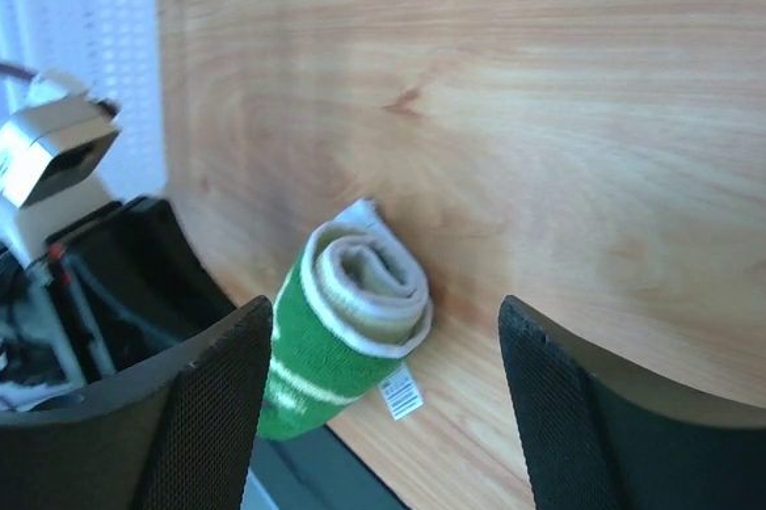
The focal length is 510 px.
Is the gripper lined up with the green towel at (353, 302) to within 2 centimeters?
No.
